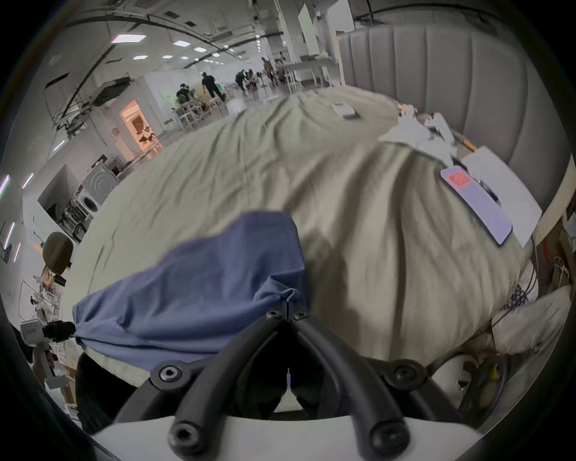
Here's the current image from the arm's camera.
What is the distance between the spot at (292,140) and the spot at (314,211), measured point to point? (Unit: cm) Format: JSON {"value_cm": 23.8}
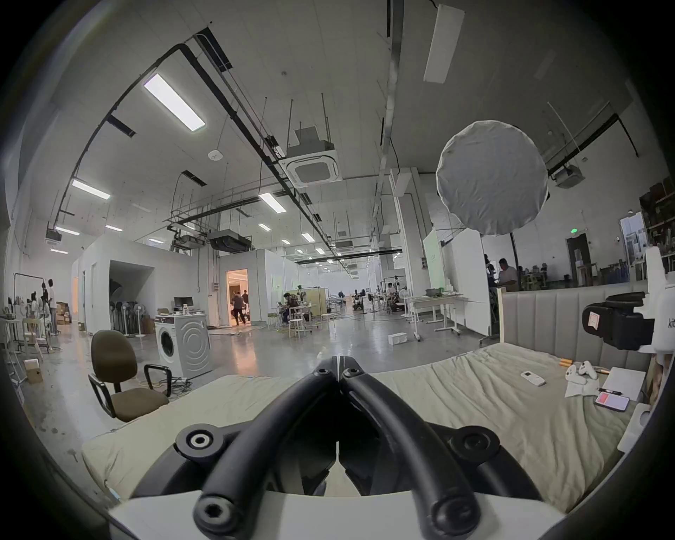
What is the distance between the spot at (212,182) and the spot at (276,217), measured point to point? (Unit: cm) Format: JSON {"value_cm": 298.9}
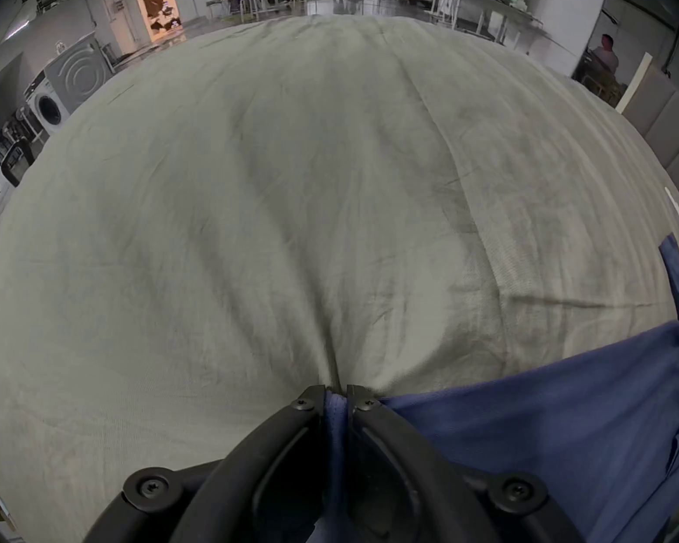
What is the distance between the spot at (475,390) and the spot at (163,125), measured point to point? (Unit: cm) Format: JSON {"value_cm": 31.1}
